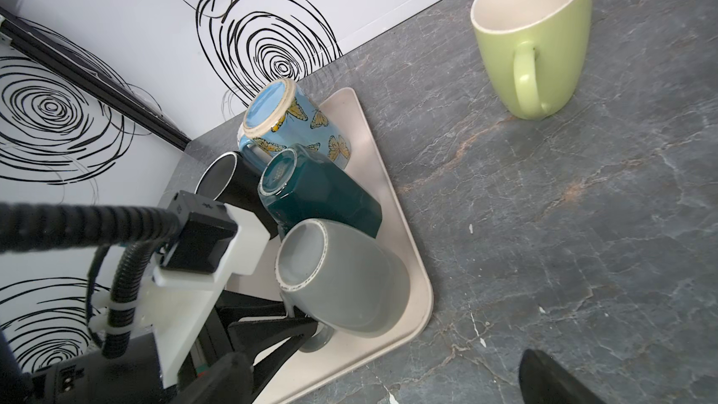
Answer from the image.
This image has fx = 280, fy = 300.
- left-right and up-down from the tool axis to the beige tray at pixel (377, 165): 0.3 cm to the left, then 3.2 cm down
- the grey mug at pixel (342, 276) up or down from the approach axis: down
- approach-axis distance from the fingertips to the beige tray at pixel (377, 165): 27.7 cm
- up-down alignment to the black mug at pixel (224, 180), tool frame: 4.2 cm down
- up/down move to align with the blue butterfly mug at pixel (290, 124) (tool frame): 2.0 cm up
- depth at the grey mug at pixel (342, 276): 20.3 cm
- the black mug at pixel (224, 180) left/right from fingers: 18.7 cm to the left
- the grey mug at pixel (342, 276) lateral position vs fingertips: 2.7 cm to the left
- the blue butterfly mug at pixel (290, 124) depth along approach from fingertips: 26.1 cm
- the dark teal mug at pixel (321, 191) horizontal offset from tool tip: 5.1 cm to the left
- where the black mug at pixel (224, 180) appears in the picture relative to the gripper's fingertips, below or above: above
